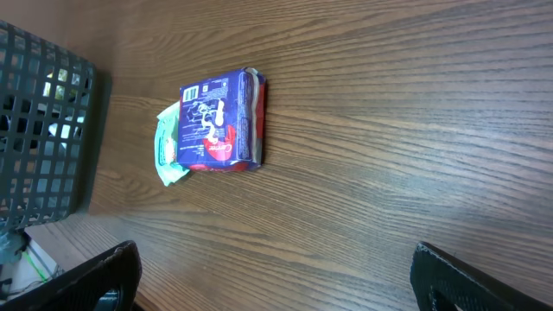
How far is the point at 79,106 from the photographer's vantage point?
1.867ft

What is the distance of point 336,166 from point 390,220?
8.1cm

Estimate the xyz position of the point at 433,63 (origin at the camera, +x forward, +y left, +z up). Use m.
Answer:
(0.279, -0.160, 0.091)

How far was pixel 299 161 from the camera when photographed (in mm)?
348

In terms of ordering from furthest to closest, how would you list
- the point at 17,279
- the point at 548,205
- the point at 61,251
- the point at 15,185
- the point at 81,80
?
the point at 17,279 > the point at 61,251 > the point at 81,80 > the point at 15,185 > the point at 548,205

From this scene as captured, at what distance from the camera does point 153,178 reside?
505 mm

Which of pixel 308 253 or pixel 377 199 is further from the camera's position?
pixel 308 253

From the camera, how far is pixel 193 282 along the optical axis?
0.422m

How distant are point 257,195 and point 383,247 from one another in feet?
0.550

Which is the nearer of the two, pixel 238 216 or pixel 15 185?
pixel 238 216

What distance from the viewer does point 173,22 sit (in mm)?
530

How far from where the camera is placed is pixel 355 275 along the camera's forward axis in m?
0.296

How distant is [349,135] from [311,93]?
74 millimetres

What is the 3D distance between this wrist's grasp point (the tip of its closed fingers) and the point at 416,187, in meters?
0.228

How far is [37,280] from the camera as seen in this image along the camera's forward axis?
2.540 metres

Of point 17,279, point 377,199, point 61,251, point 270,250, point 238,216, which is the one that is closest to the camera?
point 377,199

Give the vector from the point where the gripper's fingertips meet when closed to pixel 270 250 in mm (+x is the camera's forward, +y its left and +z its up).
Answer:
(260, 4, -87)

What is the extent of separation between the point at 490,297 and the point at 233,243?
14.03 inches

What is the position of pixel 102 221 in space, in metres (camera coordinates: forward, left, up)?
(0.584, 0.360, -0.142)

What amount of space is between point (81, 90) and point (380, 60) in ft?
1.898

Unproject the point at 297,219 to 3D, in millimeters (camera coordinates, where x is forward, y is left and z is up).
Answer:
(340, -29, -80)

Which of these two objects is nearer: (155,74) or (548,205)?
(548,205)

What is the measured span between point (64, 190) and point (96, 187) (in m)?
0.059

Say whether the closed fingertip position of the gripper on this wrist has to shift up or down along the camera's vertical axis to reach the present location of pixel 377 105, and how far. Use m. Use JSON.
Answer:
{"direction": "up", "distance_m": 0.087}

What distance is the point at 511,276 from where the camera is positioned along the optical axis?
0.228 meters

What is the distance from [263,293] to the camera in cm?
35.4

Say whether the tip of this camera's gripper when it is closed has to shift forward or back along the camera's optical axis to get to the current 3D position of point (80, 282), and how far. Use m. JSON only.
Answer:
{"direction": "back", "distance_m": 0.028}
